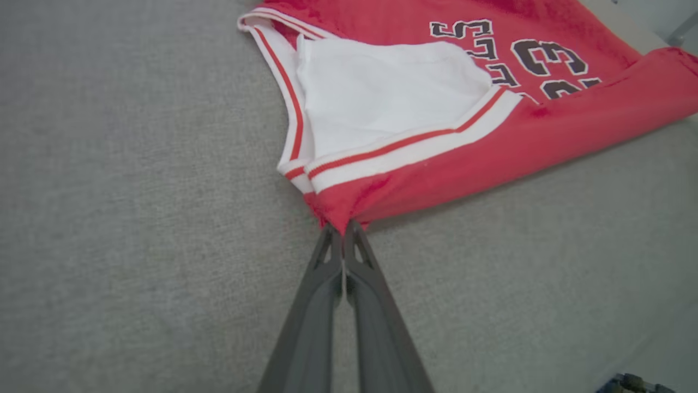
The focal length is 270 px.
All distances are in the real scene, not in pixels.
**Question:** Between point [612, 333] and point [437, 288], how far is it? Roughly is fine.
**Answer:** 12cm

**Question:** Length of the straight line joining point [385, 261] and point [304, 144]? Roughly is fine.
**Answer:** 8cm

**Question:** Depth of point [385, 261] from the viewer? Roughly is fine.
**Answer:** 14cm

**Question:** Range to point [437, 288]? Roughly is fine.
**Answer:** 14cm

**Question:** From where this photo was taken, how far away is point [609, 177]? Roughly is fine.
**Answer:** 20cm

**Question:** 8cm: is point [612, 333] farther than that from the camera? Write 1 for yes and 0 for no.
**Answer:** 1

**Question:** Judging from the image, how far is point [609, 177] from point [245, 317]? Roughly is fine.
**Answer:** 28cm

**Question:** When you look at this photo, can you tell me which of the two, point [245, 317] or point [442, 280], is positioned farther away from the camera that took it?
**Answer:** Point [442, 280]

